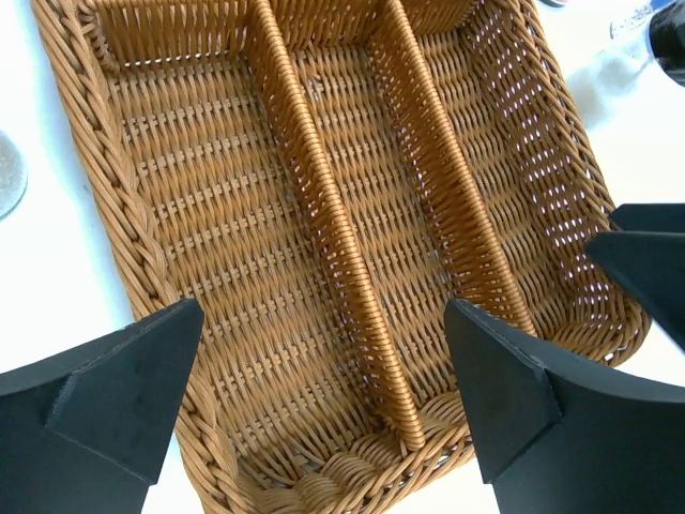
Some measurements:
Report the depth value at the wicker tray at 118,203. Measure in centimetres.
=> 18.2
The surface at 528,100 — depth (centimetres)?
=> 29.2
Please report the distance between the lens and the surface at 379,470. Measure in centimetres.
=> 20.5
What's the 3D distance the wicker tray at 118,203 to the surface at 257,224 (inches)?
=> 3.3
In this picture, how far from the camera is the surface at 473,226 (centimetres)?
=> 24.9
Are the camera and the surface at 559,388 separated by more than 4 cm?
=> Yes.
